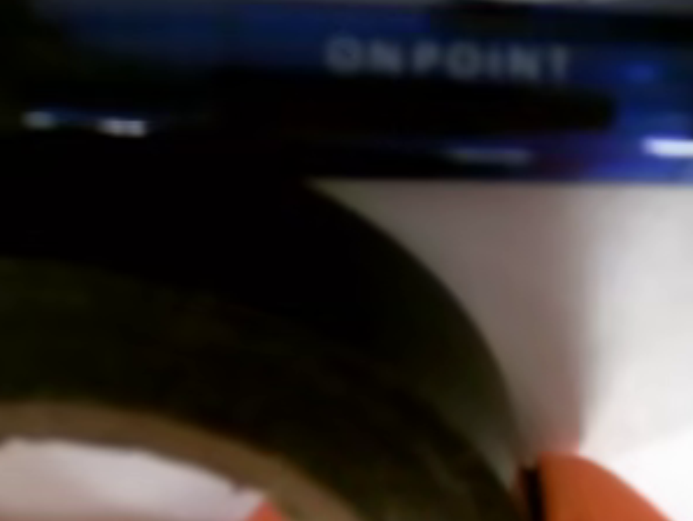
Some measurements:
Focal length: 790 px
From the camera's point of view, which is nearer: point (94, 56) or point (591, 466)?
That's point (94, 56).
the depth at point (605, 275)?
I'd say 60 mm.
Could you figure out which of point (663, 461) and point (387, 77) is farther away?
Point (663, 461) is further away.
